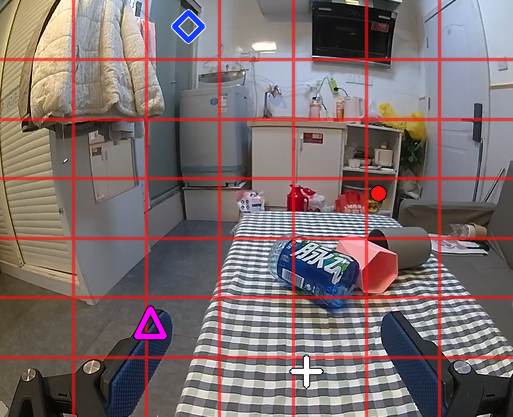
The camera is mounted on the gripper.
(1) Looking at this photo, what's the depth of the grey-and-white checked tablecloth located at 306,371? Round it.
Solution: 21cm
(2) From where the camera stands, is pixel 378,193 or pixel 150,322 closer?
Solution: pixel 150,322
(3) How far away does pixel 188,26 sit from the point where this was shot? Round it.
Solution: 197cm
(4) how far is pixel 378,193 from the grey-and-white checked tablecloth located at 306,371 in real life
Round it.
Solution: 215cm
